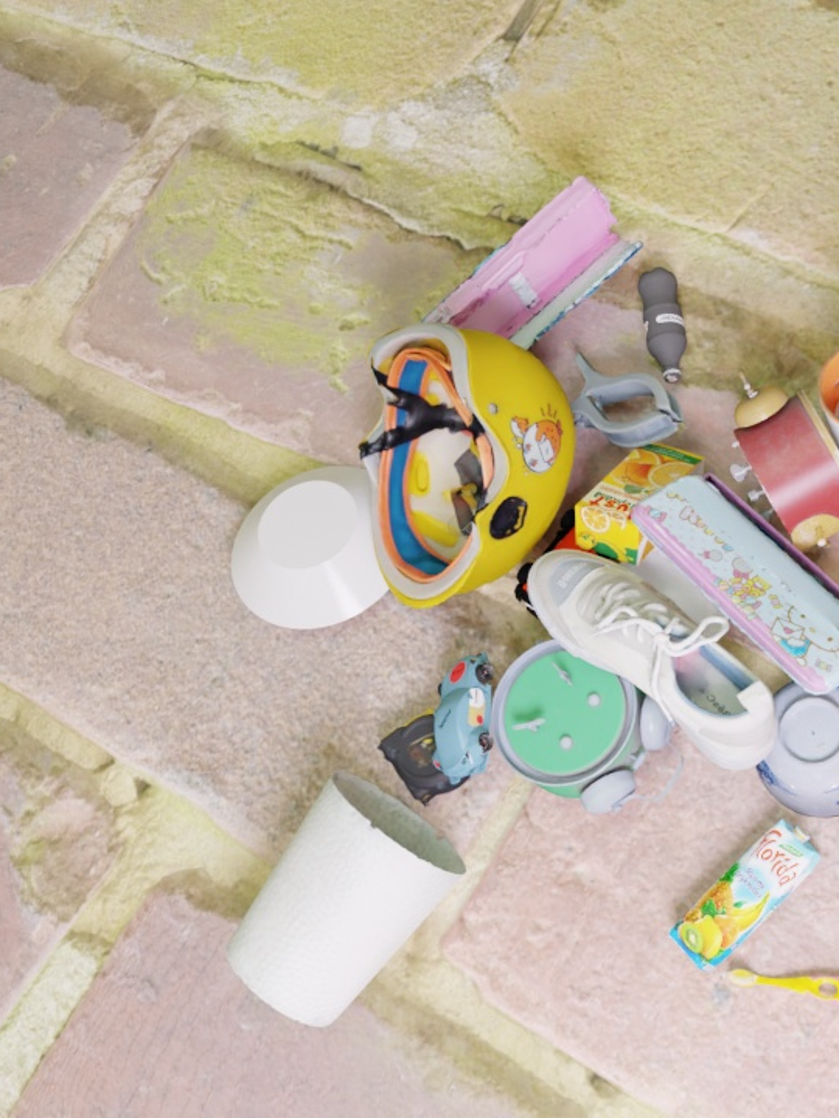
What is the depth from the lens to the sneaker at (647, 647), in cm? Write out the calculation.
Edge pixels: (535, 558), (774, 742)
Real size across the line of sight ≈ 23.0 cm
Size in pixels = √((774 − 535)² + (742 − 558)²) = 302 px
Focal length ≈ 1430 px
Distance from the camera = focal length × real size / size in pixels = 1430 × 23.0 / 302 = 108.9 cm
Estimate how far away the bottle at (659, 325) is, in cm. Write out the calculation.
Edge pixels: (654, 267), (673, 384)
Real size across the line of sight ≈ 10.5 cm
Size in pixels = √((673 − 654)² + (384 − 267)²) = 119 px
Distance from the camera = focal length × real size / size in pixels = 1430 × 10.5 / 119 = 126.2 cm
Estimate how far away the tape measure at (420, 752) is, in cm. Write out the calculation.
Edge pixels: (402, 726), (438, 795)
Real size across the line of sight ≈ 6.6 cm
Size in pixels = √((438 − 402)² + (795 − 726)²) = 78 px
Distance from the camera = focal length × real size / size in pixels = 1430 × 6.6 / 78 = 121.0 cm
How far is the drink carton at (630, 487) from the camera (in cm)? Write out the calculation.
Edge pixels: (663, 444), (598, 555)
Real size across the line of sight ≈ 10.6 cm
Size in pixels = √((663 − 598)² + (555 − 444)²) = 129 px
Distance from the camera = focal length × real size / size in pixels = 1430 × 10.6 / 129 = 117.5 cm
